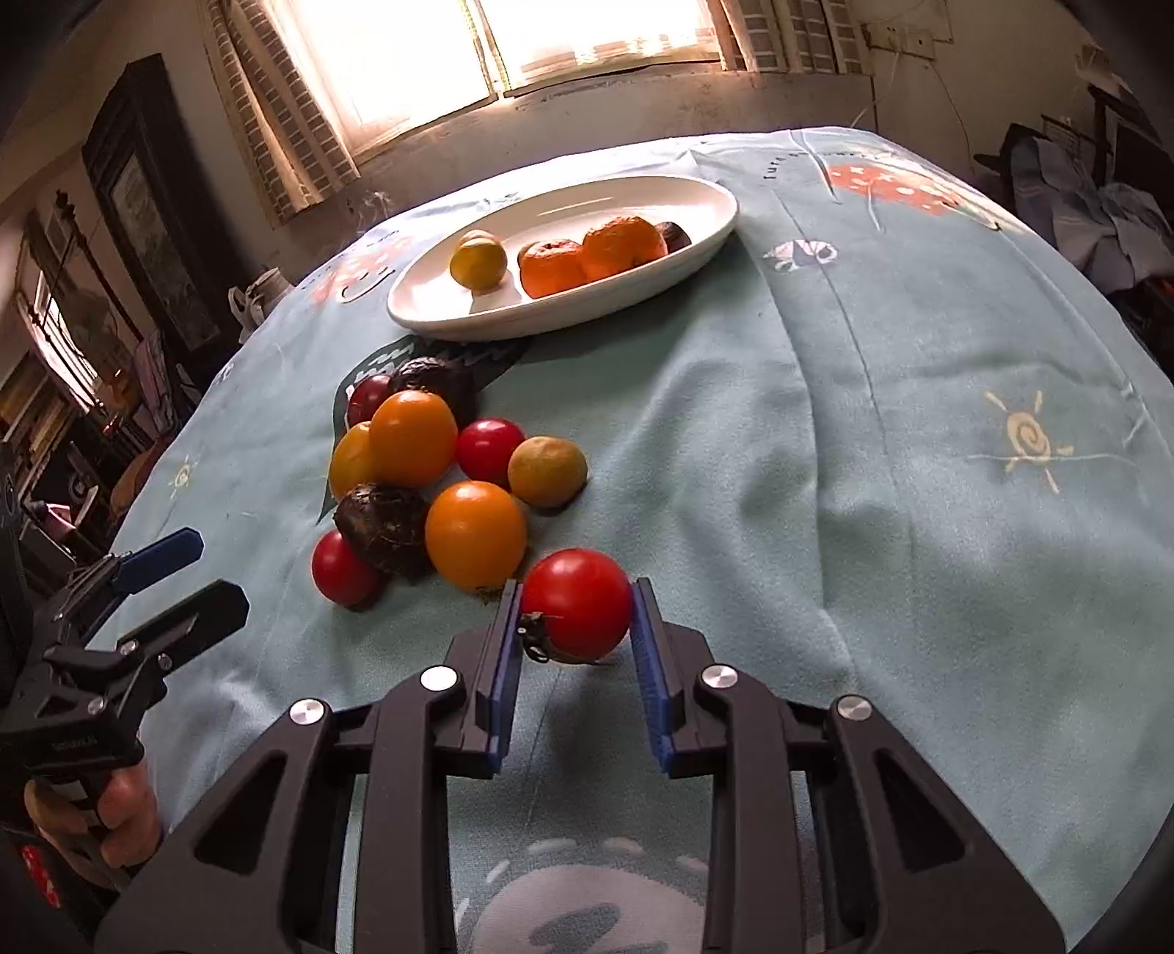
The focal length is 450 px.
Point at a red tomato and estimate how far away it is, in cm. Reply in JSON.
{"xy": [580, 591], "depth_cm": 10.6}
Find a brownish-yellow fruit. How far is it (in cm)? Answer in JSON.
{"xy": [548, 468], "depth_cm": 15.8}
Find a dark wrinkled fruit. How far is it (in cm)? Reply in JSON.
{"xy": [376, 518], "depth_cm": 15.0}
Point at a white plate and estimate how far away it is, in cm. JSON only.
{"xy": [425, 299], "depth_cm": 30.2}
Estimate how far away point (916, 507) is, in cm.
11.5
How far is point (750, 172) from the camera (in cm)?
31.8
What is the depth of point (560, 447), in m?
0.162
